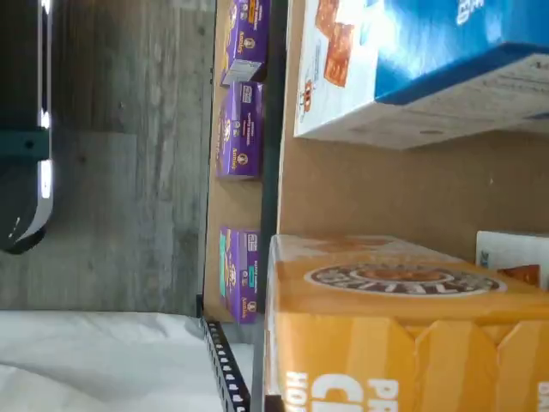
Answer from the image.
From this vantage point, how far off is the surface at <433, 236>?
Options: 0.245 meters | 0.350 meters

0.350 meters

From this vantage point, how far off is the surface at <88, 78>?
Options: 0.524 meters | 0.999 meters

0.999 meters

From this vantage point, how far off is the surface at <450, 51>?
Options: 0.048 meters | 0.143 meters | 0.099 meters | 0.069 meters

0.143 meters

